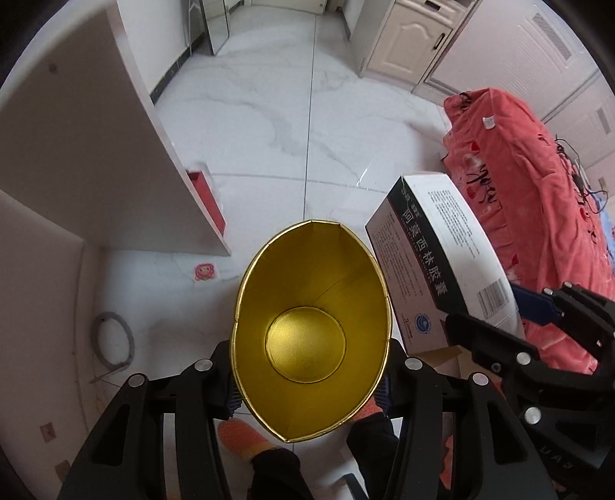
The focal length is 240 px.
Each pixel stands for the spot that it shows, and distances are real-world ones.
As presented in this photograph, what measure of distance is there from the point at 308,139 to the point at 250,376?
92.9 cm

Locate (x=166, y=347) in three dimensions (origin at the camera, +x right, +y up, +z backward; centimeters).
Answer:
(-43.7, -25.9, -61.3)

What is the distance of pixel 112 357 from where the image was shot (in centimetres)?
56.3

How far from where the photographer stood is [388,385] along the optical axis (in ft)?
0.229

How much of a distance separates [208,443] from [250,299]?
0.056 m

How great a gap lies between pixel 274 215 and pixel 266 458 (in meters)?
0.740

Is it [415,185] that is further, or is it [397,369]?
[415,185]

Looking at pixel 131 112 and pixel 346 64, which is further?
pixel 346 64

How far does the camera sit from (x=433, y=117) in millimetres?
1020

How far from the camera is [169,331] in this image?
625 mm

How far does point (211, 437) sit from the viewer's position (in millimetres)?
48

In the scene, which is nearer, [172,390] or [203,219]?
[172,390]

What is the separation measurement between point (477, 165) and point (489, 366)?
886 millimetres

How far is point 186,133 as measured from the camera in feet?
2.548

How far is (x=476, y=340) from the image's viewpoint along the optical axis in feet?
0.274

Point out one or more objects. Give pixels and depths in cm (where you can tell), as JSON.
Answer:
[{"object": "pink bedspread", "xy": [531, 200]}, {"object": "white marble floor", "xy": [288, 115], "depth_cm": 85.4}]

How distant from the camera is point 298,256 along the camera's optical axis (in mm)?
100

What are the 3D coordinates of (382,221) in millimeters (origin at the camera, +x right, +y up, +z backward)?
(50, 28, -147)
